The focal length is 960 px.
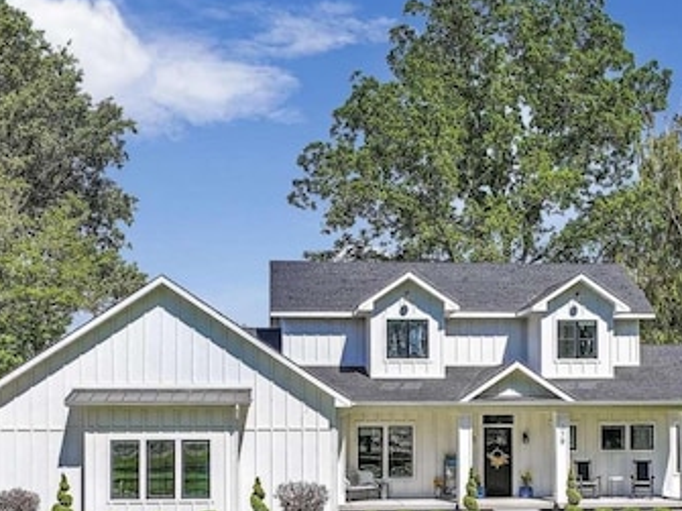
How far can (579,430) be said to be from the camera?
90.6 ft

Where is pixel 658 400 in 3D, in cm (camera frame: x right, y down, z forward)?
(883, 403, 2668)

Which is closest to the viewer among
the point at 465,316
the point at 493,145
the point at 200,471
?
the point at 200,471

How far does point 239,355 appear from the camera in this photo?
23.6 meters

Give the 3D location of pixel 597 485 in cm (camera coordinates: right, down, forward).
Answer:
(733, 658, 2725)

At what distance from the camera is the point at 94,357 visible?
23387mm

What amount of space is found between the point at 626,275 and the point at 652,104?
16.9 metres

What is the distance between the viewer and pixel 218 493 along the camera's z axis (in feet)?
75.1

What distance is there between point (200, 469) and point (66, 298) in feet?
37.1

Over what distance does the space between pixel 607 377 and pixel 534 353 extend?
2230 millimetres

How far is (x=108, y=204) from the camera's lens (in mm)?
57050

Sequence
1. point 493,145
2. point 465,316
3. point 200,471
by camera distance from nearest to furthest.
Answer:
point 200,471, point 465,316, point 493,145

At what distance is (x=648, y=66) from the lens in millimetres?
46102

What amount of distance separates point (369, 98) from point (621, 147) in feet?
39.0

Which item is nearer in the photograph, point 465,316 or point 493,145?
point 465,316

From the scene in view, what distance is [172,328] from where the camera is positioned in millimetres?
23596

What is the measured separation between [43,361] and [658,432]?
17.3m

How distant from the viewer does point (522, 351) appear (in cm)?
2951

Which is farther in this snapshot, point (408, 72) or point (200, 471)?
point (408, 72)

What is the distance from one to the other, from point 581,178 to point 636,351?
15113 millimetres

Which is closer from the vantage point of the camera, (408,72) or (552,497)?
(552,497)

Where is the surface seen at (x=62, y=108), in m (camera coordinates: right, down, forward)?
(-15.13, -7.92, 52.27)

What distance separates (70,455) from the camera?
75.1 feet
